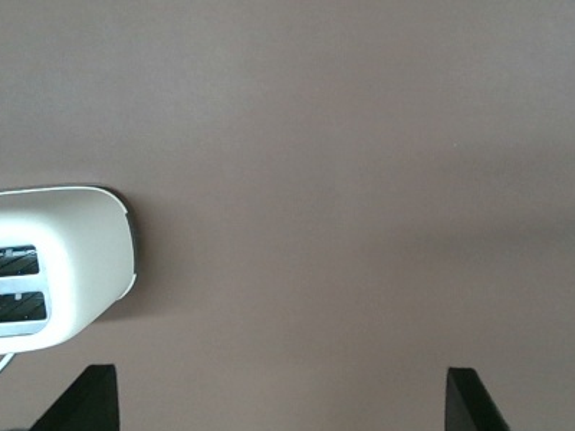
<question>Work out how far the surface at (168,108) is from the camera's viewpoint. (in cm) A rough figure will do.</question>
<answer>It's 62 centimeters away.</answer>
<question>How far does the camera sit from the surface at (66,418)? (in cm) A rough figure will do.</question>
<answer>Somewhere near 13 centimeters.</answer>
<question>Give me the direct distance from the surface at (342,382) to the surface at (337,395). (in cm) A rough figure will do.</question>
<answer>About 2 centimeters apart.</answer>
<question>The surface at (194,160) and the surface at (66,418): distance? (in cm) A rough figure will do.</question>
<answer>Looks like 52 centimeters.</answer>
